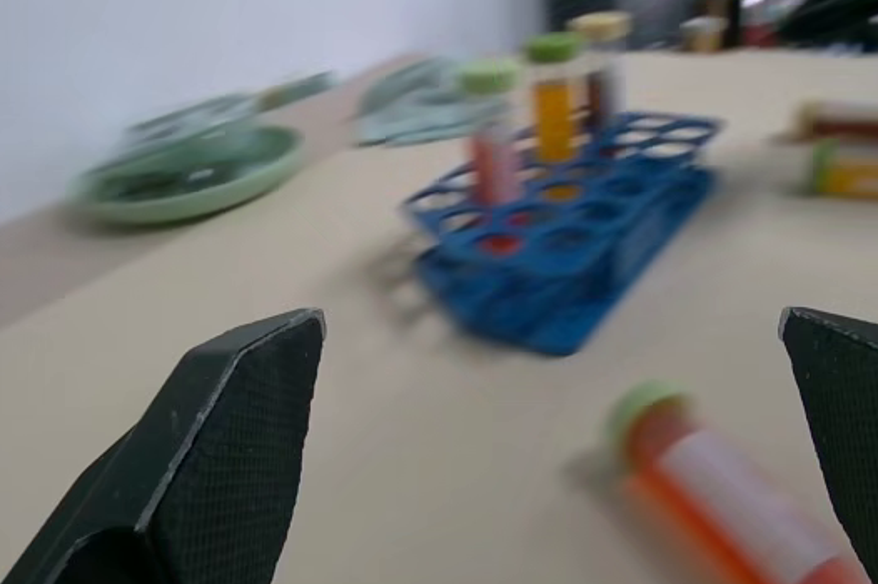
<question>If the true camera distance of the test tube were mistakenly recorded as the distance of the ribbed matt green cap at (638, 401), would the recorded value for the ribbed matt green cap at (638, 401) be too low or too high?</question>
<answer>too high</answer>
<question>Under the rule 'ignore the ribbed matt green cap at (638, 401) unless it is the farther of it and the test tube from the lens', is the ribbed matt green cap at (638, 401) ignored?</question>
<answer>yes</answer>
